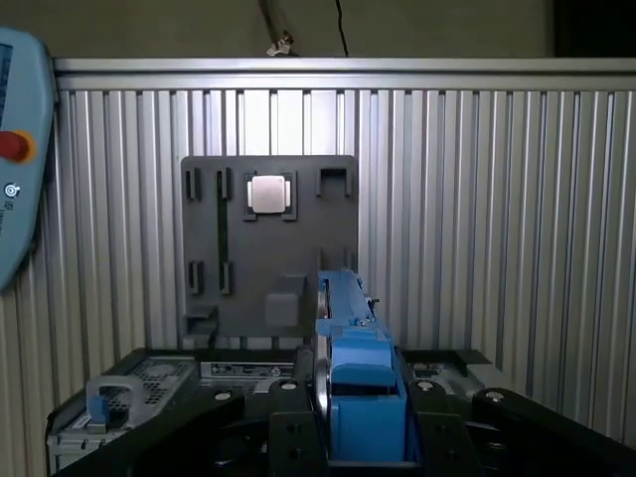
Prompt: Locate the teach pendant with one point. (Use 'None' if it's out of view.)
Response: x=15, y=148

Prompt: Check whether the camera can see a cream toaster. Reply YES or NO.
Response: NO.

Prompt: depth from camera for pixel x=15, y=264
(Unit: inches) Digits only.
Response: 17.7

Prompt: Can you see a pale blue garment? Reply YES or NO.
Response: NO.

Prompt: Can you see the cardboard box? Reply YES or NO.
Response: NO.

